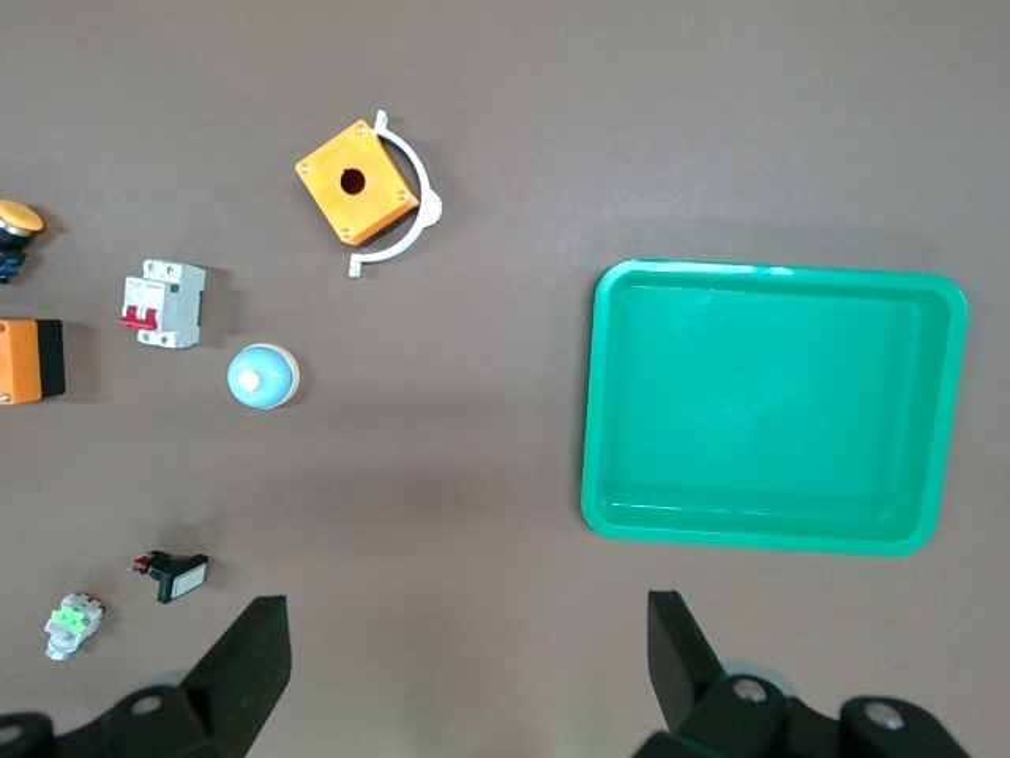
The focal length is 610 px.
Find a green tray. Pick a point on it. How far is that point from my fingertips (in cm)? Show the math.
Where the fingertips would meet: pixel (468, 604), depth ~ 16.4 cm
Green tray: pixel (769, 409), depth ~ 57.7 cm
Forward = object depth - fingertip depth = 57.7 - 16.4 = 41.3 cm
Right of the fingertips ~ 25.8 cm
Down from the fingertips ~ -3.3 cm
Distance = sqrt(forward**2 + right**2 + down**2) = sqrt(41.3**2 + 25.8**2 + (-3.3)**2) = 48.8 cm
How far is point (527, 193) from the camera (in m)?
0.563
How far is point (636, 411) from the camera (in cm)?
58.5
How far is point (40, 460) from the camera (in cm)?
62.5
